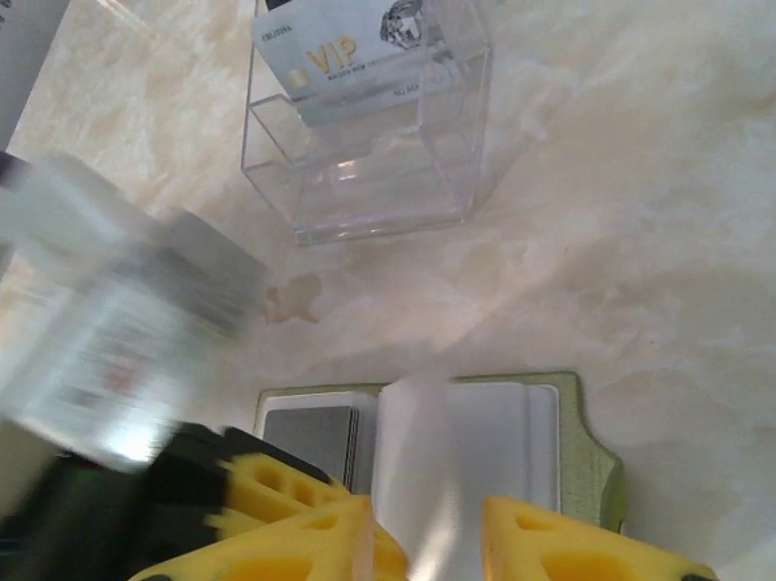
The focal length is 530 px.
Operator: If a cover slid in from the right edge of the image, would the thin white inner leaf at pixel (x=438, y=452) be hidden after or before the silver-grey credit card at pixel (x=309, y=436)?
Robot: before
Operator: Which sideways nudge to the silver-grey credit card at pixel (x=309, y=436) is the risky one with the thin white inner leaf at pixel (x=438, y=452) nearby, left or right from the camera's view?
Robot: right
